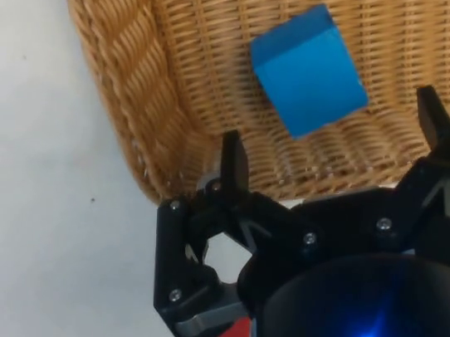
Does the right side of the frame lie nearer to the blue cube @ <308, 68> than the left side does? yes
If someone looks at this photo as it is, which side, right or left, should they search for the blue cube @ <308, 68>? right
